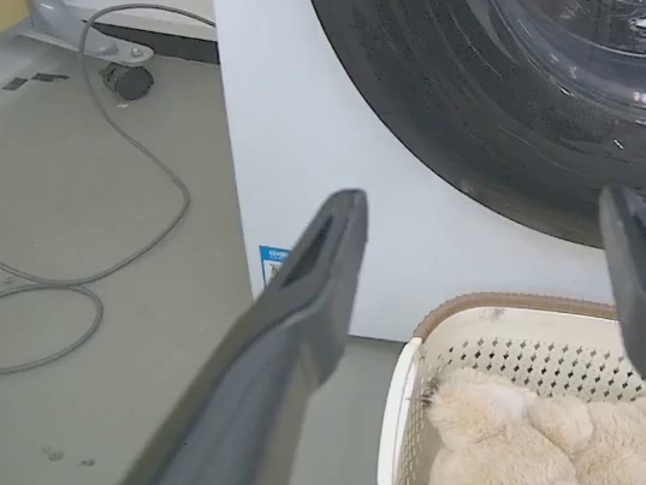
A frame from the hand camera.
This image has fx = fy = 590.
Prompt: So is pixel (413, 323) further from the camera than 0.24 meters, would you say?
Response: yes

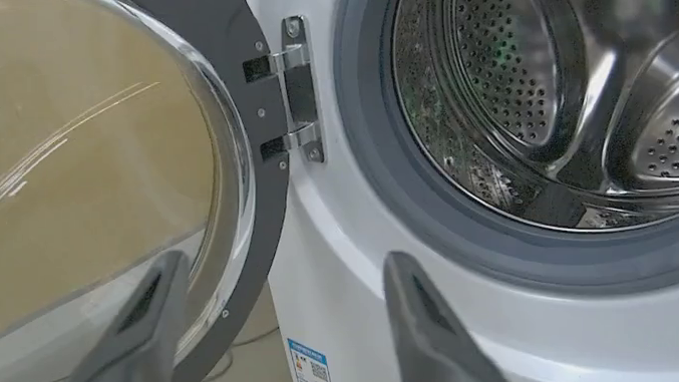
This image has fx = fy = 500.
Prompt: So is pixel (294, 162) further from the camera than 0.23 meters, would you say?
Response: yes

